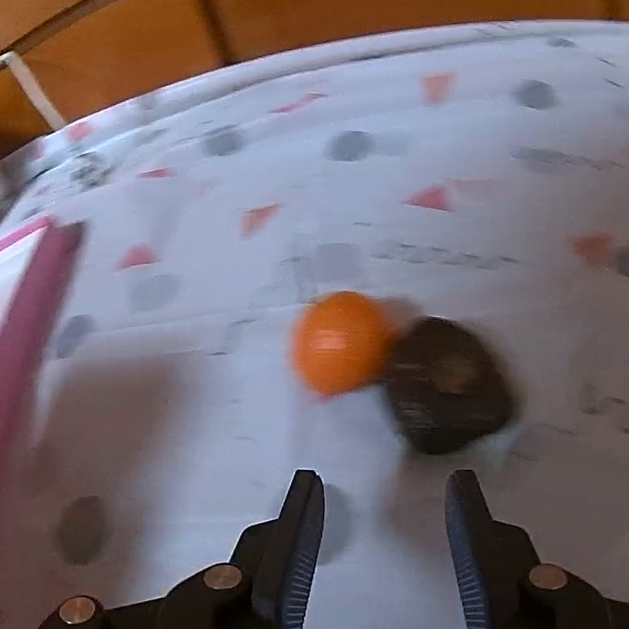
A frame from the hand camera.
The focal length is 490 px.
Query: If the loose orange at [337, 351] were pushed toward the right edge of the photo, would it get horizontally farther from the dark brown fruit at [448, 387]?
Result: no
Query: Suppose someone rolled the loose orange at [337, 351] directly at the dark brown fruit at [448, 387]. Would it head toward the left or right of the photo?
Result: right
